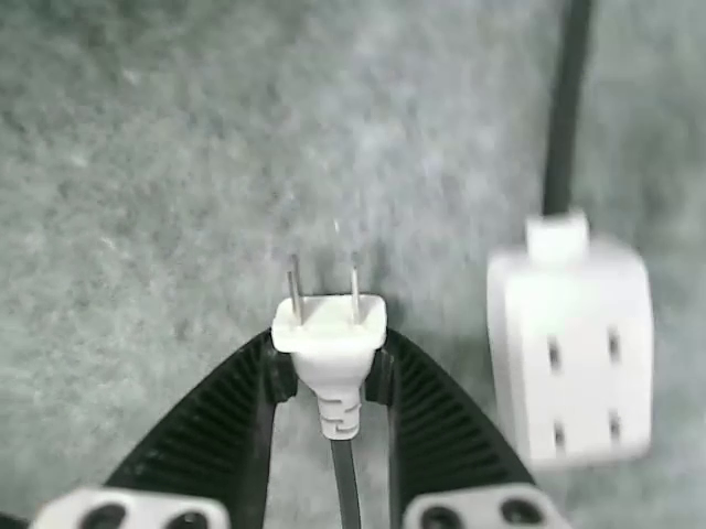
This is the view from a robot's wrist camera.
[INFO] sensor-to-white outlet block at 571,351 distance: 10 cm.
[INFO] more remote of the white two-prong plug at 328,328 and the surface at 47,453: The surface at 47,453.
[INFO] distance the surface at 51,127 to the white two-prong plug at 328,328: 7 cm.
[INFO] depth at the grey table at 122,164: 10 cm.
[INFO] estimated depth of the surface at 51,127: 10 cm.
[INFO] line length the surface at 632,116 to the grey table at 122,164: 10 cm.
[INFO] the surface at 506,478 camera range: 8 cm.
